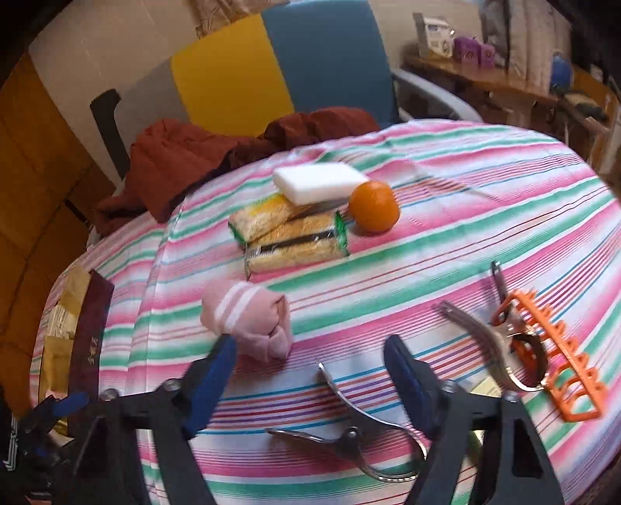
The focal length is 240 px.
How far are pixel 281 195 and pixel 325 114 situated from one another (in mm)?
252

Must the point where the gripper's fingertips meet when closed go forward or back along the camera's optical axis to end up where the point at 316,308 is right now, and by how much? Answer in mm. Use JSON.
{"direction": "forward", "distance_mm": 76}

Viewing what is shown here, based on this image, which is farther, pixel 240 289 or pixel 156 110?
pixel 156 110

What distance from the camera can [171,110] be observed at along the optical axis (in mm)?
645

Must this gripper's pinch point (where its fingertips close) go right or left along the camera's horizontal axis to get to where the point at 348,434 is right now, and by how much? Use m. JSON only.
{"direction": "right", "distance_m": 0.024}

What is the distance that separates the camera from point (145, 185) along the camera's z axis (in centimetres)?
34.3

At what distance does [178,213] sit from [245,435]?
0.344 meters

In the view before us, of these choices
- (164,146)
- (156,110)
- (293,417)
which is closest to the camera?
(293,417)

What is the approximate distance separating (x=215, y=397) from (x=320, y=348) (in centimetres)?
11.3

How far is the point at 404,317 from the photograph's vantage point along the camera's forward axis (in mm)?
180

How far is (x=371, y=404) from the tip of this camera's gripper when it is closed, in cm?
7.7

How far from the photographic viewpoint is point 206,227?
30.6cm

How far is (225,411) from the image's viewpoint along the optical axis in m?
0.170

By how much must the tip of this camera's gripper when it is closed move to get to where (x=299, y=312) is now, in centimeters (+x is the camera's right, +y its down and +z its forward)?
(-0.9, -0.1, 7.7)

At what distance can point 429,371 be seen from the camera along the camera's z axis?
0.255 feet

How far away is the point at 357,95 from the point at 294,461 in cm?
93.0

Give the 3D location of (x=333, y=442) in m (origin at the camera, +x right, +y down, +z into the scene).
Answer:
(0.016, 0.113, 0.129)

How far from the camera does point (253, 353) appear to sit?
17.5 cm

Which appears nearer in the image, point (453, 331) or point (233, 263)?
point (453, 331)

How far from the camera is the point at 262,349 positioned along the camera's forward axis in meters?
0.173

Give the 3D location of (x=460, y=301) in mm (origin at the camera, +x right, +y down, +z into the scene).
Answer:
(128, 25, 171)

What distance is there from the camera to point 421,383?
7.2 cm

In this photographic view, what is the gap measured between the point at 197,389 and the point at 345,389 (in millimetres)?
122

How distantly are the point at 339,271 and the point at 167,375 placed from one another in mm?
207

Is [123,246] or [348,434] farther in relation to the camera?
[123,246]

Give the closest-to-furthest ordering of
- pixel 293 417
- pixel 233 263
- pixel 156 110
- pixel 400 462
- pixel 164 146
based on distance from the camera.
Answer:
pixel 400 462 → pixel 293 417 → pixel 233 263 → pixel 164 146 → pixel 156 110

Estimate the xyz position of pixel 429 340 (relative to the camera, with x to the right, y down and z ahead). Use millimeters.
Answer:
(93, 53, 164)
